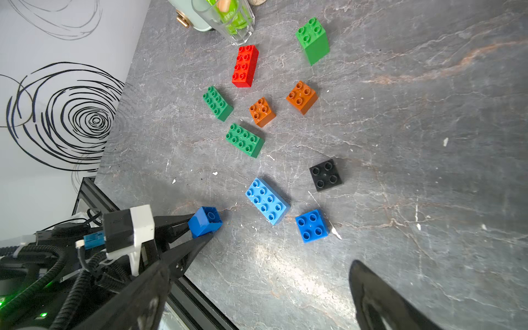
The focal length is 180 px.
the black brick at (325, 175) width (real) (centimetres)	3.2
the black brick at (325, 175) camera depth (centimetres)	23.4
